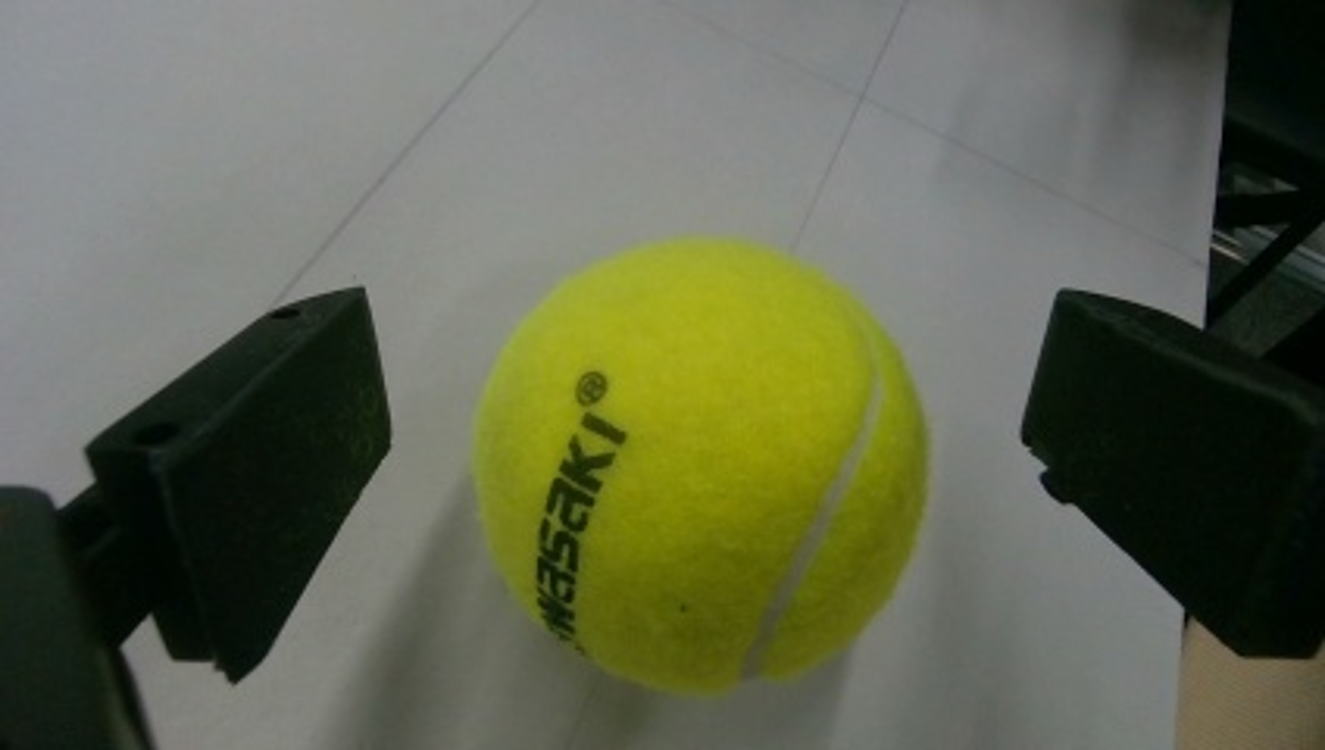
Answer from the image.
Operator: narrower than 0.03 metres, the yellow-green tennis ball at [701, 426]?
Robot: no
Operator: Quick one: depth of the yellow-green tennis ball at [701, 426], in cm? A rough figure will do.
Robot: Looks like 8 centimetres.
